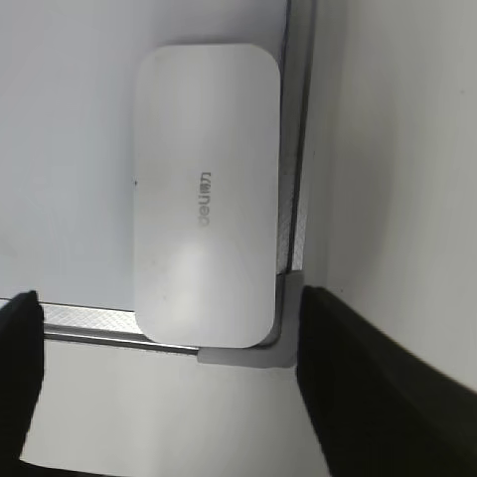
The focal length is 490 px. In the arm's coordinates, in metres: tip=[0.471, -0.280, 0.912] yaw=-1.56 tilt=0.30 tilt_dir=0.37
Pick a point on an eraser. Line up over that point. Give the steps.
Eraser: pixel (201, 190)
Going straight down, the gripper lands at: (187, 242)
Error right in the picture ≈ 0.005 m
Error up in the picture ≈ 0.024 m
Picture right, in the arm's axes = (cos(yaw), sin(yaw)) = (cos(-1.56), sin(-1.56)) = (0.011, -1.000)
Picture up, in the arm's axes = (-sin(yaw), cos(yaw)) = (1.000, 0.011)
Move = error right × picture right + error up × picture up = 0.005 × (0.011, -1.000) + 0.024 × (1.000, 0.011) = (0.024, -0.005) m
Target = tip + move = (0.471, -0.280) + (0.024, -0.005) = (0.495, -0.285) m
Length of the move = √(0.024² + (-0.005)²) = 0.025 m
Lined up already (within 0.02 m)? 0.025 ≥ 0.02, so no
